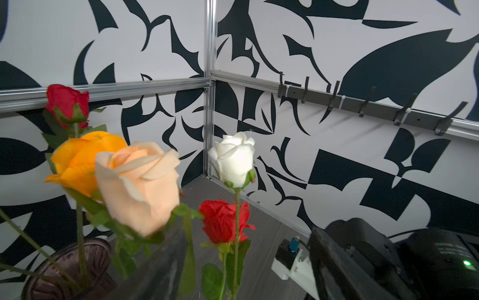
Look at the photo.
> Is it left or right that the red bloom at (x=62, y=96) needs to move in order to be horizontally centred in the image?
Right
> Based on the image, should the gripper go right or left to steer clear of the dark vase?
Right
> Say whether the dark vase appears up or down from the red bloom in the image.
Down
